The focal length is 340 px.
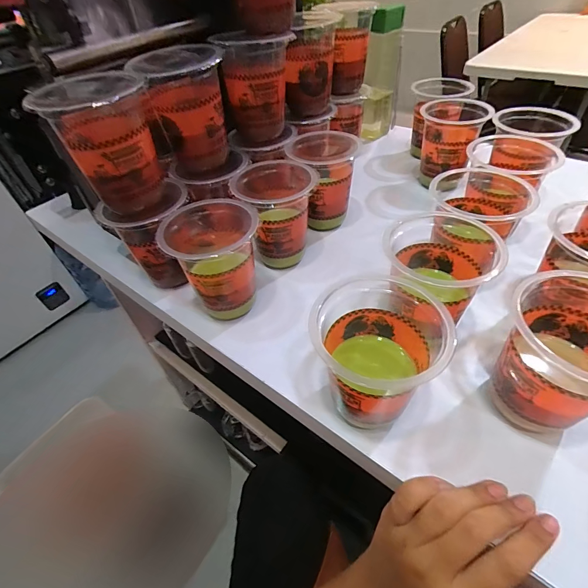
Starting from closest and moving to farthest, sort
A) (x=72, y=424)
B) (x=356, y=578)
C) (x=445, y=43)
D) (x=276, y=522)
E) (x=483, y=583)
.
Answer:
(x=483, y=583)
(x=356, y=578)
(x=276, y=522)
(x=72, y=424)
(x=445, y=43)

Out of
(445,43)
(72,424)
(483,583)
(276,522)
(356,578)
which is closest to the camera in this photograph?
(483,583)

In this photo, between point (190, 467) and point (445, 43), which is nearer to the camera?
point (190, 467)

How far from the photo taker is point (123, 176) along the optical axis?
1.009 feet

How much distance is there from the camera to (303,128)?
0.480m

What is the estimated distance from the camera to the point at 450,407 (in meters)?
0.284

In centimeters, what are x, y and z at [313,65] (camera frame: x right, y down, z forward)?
(2.5, -28.7, 42.7)

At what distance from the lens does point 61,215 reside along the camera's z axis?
0.552 metres

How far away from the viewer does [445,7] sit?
189.1cm

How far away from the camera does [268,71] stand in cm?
38.5

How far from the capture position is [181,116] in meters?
0.338

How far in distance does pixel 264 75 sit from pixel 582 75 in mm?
1625

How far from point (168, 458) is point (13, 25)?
127.1 cm

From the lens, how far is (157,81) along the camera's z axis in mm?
307

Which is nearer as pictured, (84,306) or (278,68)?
(278,68)

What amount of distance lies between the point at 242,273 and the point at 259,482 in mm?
433

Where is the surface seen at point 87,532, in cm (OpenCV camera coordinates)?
(-67.5, 78.1, 111.0)

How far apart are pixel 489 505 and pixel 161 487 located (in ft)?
4.258

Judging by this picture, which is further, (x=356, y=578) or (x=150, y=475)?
(x=150, y=475)

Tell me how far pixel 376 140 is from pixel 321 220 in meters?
0.309

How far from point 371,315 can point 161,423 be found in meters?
1.222

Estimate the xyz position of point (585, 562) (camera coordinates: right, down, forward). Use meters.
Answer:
(0.183, 0.168, 0.213)

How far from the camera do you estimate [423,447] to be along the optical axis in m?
0.263
